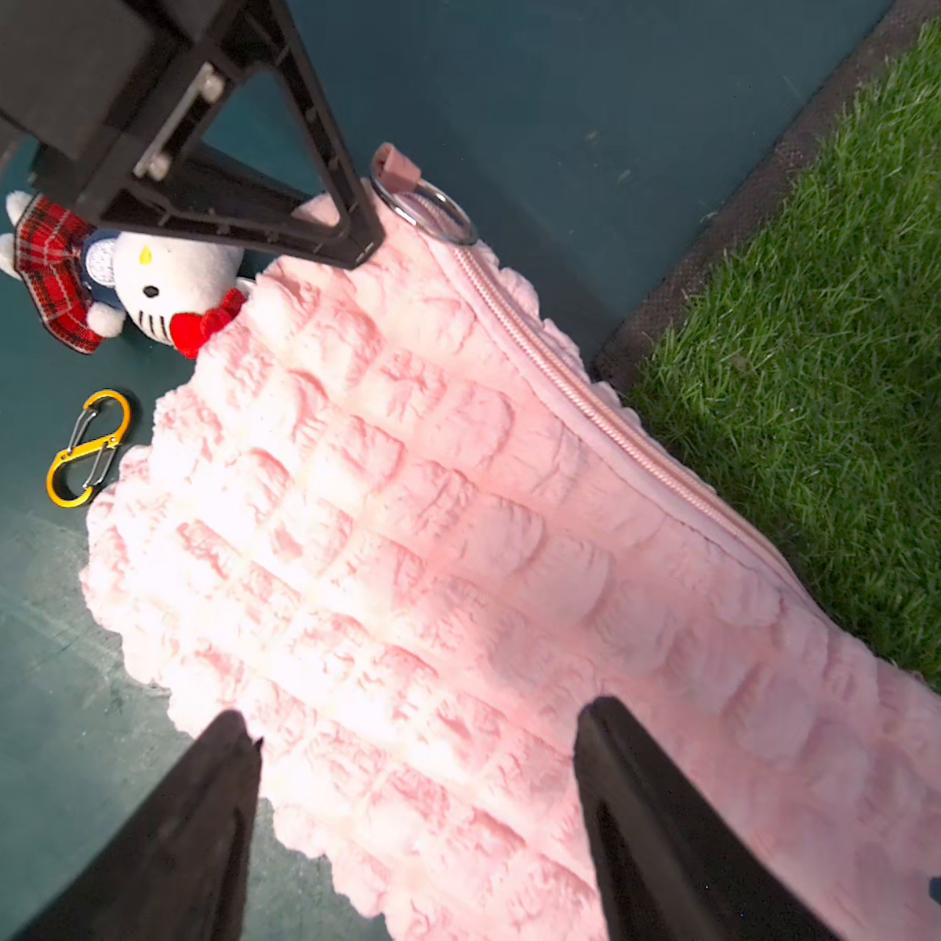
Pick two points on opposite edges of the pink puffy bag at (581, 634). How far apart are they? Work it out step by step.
Actual span ≈ 16.4 cm
Opposite edges: (333, 886), (718, 496)
Apparent span = √((718 - 333)² + (886 - 496)²) = 548 px
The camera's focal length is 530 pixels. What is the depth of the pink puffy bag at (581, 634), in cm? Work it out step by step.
Distance = focal length · actual span / apparent span = 530 · 16.4 / 548 = 15.9 cm
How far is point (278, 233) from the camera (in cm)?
14.5
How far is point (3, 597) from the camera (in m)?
0.231
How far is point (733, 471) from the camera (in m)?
0.221
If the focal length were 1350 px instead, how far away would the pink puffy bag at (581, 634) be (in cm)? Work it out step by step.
Distance = focal length · actual span / apparent span = 1350 · 16.4 / 548 = 40.4 cm
